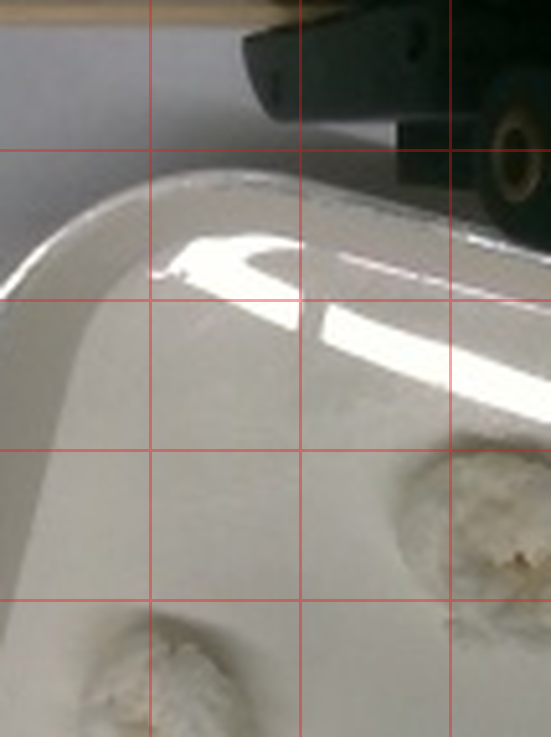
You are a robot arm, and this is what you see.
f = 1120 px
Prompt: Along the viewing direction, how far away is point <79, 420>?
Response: 14.2 cm

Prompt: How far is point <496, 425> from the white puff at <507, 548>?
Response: 1.5 cm

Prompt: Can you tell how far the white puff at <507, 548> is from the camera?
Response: 13.3 cm

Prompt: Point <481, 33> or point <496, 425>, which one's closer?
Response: point <481, 33>

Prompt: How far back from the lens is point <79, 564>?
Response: 14.7 cm

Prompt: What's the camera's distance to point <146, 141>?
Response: 13.5 cm

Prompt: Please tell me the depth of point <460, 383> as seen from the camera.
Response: 13.8 cm

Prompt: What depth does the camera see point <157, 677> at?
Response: 14.2 cm

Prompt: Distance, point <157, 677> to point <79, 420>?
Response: 3.1 cm

